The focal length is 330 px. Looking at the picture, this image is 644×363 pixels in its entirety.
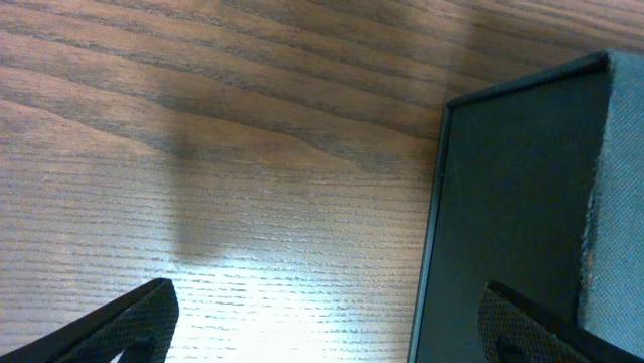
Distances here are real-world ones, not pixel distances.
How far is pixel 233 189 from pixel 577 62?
0.428ft

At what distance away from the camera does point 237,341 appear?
15.2cm

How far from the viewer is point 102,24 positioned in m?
0.131

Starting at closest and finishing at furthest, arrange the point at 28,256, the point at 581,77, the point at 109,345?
1. the point at 109,345
2. the point at 581,77
3. the point at 28,256

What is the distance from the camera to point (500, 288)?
8.5 cm

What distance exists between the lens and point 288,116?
0.148 m

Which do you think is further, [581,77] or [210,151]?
[210,151]

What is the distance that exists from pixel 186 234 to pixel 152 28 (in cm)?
8.8

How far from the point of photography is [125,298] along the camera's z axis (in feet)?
0.259

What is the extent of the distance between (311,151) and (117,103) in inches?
3.31

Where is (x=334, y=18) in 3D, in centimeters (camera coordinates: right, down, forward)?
(0.5, -7.5, 14.8)

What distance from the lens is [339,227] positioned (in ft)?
0.515

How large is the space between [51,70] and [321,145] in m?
0.114

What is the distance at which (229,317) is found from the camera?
151mm

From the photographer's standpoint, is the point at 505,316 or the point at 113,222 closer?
the point at 505,316

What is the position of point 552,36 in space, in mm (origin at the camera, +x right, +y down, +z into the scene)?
(120, -77, 170)

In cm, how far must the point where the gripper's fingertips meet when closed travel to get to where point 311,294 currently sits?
6.5

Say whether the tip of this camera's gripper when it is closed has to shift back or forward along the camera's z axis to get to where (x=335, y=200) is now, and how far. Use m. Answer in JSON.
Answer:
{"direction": "forward", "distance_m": 0.060}

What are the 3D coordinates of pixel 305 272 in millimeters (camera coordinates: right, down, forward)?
(-9, 43, 156)

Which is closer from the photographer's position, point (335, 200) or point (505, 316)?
point (505, 316)

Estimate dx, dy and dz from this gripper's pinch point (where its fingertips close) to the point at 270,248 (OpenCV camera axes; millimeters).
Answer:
(-24, -3, 56)

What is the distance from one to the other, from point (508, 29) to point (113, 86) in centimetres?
18.8

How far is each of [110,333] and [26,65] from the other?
0.398 feet

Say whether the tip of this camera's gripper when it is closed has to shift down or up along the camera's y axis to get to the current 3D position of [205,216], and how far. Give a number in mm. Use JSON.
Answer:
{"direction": "up", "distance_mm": 19}

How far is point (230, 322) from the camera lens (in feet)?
0.496

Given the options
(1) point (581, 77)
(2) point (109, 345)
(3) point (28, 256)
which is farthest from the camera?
(3) point (28, 256)

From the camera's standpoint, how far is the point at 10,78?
12.7 cm
